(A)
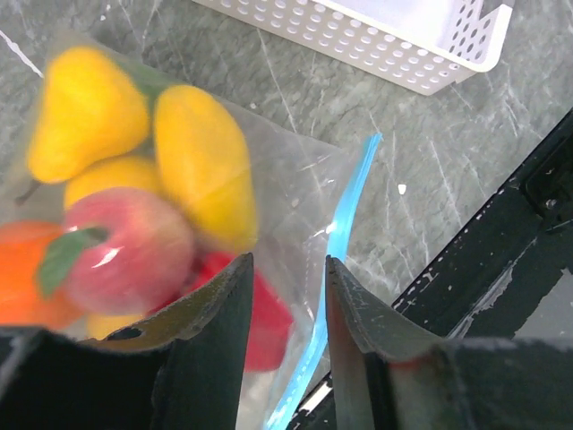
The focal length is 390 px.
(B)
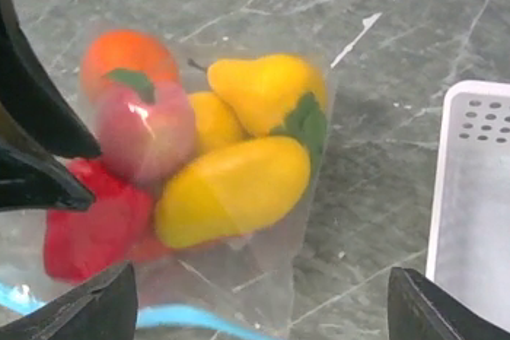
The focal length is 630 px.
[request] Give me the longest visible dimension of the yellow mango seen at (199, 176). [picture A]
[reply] About 0.109 m.
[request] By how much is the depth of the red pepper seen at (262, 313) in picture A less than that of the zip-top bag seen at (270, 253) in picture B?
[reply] 0.240 m.
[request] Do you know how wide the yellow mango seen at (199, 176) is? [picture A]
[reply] About 0.058 m.
